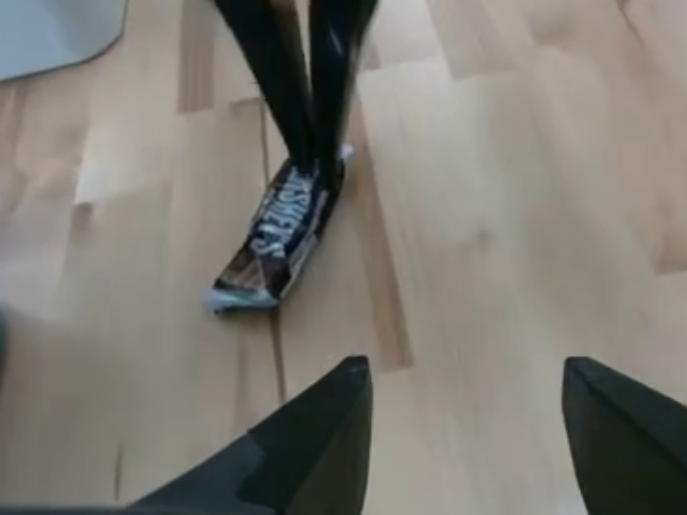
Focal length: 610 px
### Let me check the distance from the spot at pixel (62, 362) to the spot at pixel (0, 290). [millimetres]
around 51 millimetres

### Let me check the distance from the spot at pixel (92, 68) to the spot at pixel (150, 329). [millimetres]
around 176 millimetres

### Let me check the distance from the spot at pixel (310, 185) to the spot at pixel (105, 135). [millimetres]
around 127 millimetres

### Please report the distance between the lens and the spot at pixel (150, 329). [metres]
around 0.229 metres

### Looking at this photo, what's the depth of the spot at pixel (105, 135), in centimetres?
around 30.1 centimetres

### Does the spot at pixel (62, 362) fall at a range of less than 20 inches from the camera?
yes

